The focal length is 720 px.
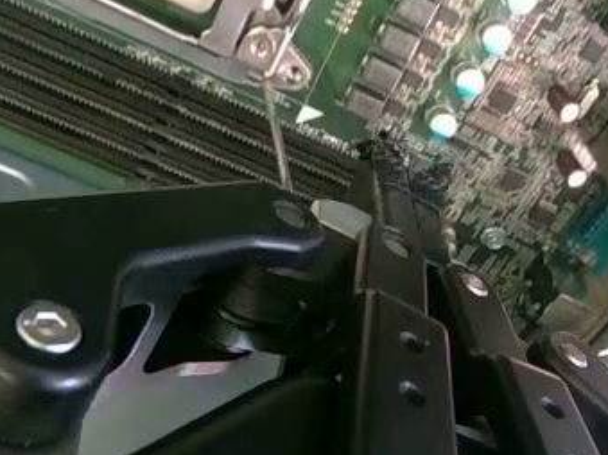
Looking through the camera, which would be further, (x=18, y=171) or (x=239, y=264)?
(x=18, y=171)

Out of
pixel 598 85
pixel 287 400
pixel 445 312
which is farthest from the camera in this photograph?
pixel 598 85

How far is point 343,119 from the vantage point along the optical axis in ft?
0.703

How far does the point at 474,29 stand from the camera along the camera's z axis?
197mm

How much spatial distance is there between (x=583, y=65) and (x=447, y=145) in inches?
1.77

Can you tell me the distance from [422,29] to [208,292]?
11.9 centimetres

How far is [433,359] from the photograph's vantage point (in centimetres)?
9.0

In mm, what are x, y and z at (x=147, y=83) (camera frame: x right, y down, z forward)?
(-45, -42, 211)

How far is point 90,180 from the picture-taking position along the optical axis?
23.0cm

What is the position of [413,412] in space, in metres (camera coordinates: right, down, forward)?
(0.012, 0.021, 0.078)

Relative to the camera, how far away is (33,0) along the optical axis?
201 millimetres

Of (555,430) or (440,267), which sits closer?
(555,430)

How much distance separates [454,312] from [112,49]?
0.139m

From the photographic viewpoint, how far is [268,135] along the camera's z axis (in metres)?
0.218

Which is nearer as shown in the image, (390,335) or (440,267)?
(390,335)

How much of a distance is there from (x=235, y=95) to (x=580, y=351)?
131 millimetres

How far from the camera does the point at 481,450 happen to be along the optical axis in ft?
0.287

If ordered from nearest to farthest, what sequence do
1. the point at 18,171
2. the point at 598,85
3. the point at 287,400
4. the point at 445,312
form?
the point at 287,400, the point at 445,312, the point at 598,85, the point at 18,171

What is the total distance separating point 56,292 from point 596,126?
0.587 ft

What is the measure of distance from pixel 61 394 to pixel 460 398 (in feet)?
0.188

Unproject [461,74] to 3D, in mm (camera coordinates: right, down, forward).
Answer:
(44, -43, 197)

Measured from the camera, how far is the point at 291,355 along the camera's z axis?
111 mm

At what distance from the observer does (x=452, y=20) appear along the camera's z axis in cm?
19.5
